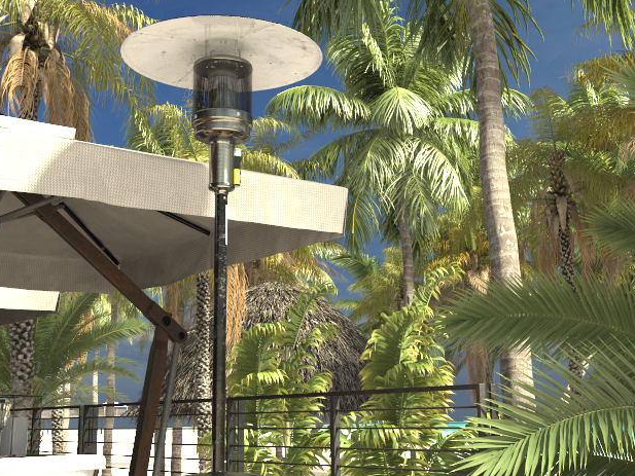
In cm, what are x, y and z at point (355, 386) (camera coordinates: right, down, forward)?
(91, 349, 2176)

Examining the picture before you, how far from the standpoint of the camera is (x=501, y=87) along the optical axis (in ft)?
46.9

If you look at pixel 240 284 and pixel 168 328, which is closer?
pixel 168 328

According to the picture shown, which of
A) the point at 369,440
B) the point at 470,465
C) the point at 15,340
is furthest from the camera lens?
the point at 15,340

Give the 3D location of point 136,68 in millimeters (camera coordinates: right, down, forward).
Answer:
(-655, -616, 3308)

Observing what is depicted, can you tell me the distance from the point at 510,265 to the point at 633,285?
728 inches

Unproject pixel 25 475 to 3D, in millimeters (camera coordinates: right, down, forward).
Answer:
(-946, 769, 3050)

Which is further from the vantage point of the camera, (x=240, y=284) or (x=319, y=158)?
(x=319, y=158)

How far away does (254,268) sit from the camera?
29.3 metres

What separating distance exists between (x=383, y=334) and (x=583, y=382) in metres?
7.63

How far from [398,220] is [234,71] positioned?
94.5ft

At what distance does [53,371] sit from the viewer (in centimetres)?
1857

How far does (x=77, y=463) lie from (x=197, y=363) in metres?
17.6

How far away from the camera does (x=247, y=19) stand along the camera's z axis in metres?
2.91

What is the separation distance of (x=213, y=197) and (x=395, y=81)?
88.8 feet

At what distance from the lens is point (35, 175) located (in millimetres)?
3201

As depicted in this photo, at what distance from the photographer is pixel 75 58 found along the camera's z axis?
62.1ft

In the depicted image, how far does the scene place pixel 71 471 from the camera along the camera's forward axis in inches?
124

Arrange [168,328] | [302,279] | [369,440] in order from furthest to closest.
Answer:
[302,279] > [369,440] > [168,328]

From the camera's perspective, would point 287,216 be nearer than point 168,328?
Yes

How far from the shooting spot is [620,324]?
4.48 m

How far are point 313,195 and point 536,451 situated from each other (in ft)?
4.74

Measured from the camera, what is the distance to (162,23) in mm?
2937
